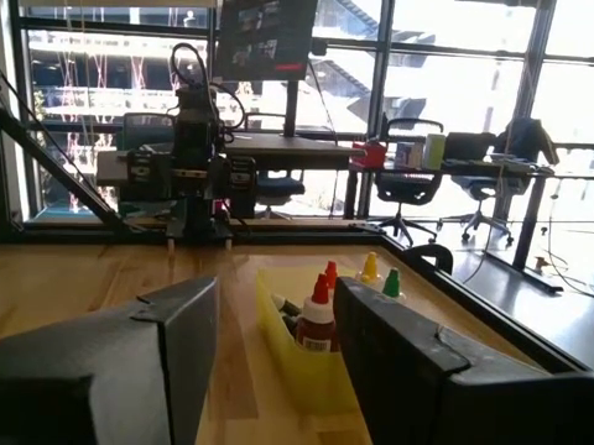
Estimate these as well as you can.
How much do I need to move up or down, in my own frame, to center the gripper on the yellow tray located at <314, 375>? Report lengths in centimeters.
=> down: 18.1 cm
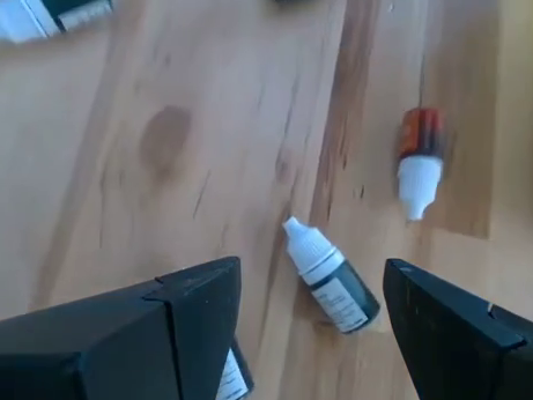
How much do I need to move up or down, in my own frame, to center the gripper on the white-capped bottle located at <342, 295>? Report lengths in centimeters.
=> down: 2.2 cm
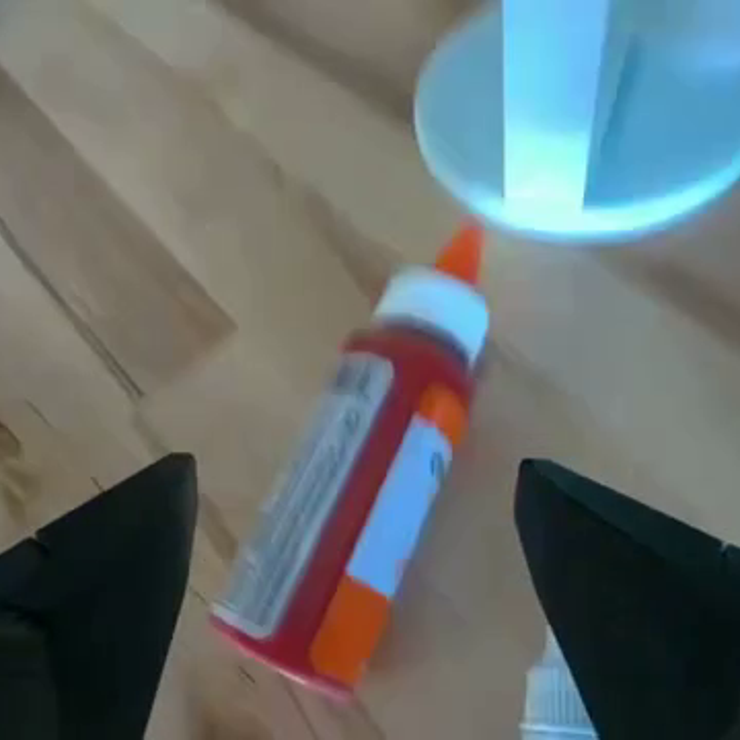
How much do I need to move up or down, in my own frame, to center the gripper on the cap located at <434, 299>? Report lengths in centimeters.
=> up: 1.8 cm
